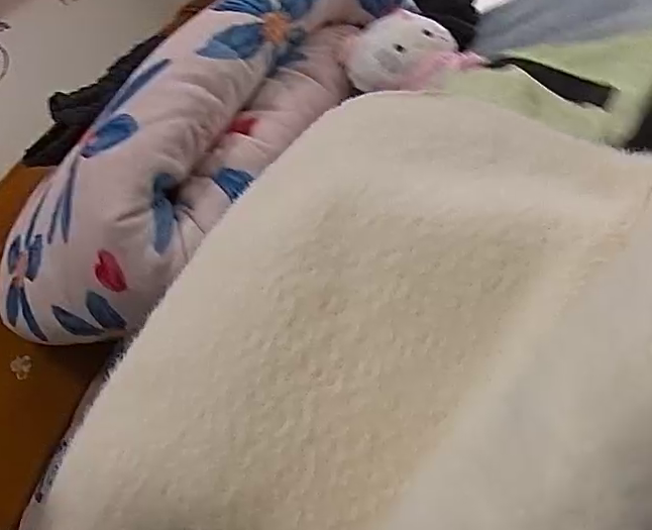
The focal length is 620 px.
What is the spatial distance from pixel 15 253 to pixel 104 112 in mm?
348

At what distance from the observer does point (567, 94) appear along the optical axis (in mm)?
522

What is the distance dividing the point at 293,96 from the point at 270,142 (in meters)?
0.102

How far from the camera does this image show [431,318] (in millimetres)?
159

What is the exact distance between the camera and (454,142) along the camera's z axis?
196 millimetres

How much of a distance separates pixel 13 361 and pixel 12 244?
0.777 ft

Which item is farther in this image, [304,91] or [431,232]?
[304,91]

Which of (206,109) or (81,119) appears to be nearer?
(206,109)

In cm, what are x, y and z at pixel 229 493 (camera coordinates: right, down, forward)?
(-2.6, 5.6, 15.0)

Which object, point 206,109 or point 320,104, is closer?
point 206,109

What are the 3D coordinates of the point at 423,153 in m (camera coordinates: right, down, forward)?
(0.030, -0.037, 0.198)

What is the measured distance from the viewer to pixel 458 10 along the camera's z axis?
3.898 feet

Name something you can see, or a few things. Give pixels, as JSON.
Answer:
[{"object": "garment", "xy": [483, 387]}]

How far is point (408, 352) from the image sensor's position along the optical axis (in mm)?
155

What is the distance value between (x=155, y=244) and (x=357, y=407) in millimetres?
605

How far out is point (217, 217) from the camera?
76.8 centimetres

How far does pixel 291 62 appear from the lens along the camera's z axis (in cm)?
93.3

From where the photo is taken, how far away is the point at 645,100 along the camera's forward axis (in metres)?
0.413
